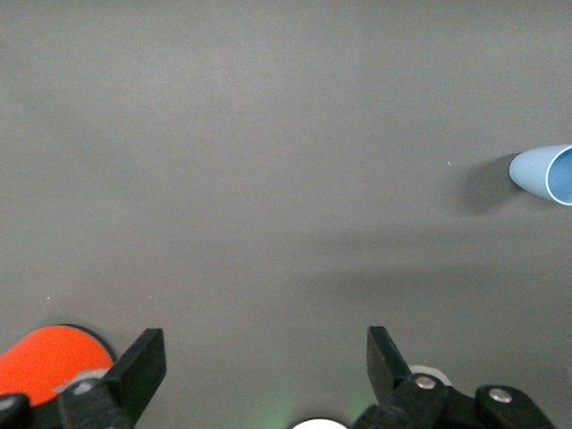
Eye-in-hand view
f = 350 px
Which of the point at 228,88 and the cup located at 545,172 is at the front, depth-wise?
cup located at 545,172
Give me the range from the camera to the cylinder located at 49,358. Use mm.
516
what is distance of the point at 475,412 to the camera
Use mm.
98
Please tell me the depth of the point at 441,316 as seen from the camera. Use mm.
599
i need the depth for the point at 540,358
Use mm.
611
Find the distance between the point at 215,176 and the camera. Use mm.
559
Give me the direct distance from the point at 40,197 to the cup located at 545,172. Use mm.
760
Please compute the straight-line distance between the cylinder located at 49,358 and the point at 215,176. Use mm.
372
